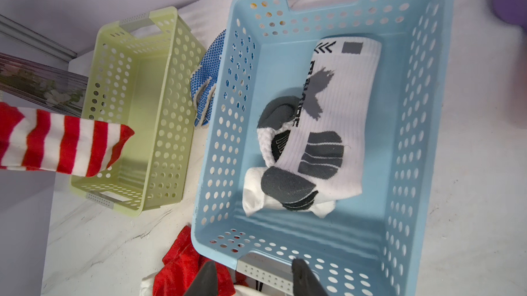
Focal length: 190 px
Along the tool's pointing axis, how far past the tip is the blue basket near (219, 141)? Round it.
To be level with the blue basket near (219, 141), the gripper must still advance 0.17 m.
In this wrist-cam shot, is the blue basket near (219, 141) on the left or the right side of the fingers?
To center on the blue basket near (219, 141), the arm must translate left.
